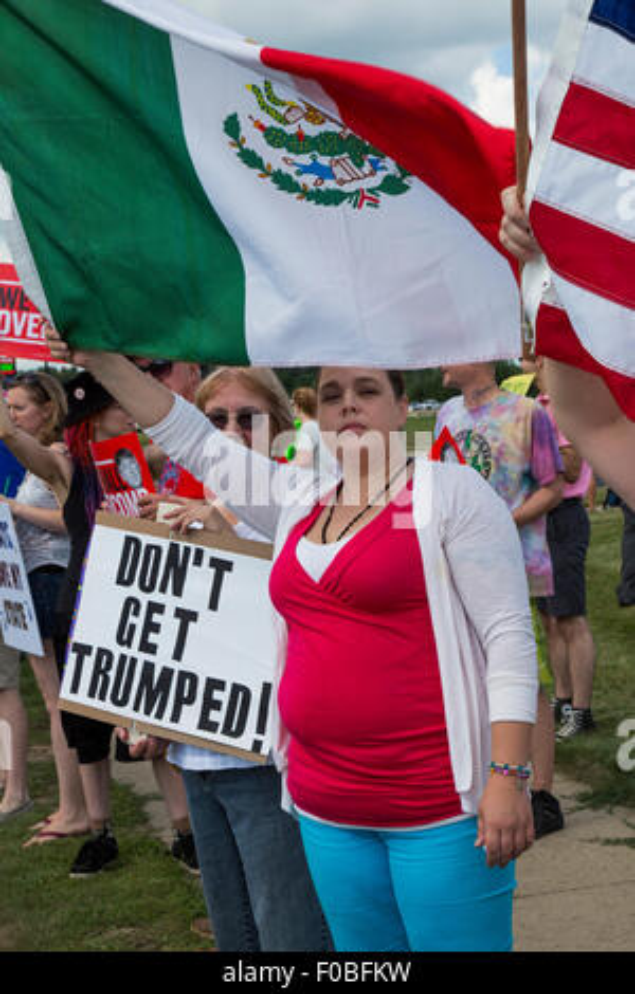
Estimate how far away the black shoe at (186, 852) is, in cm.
544.5
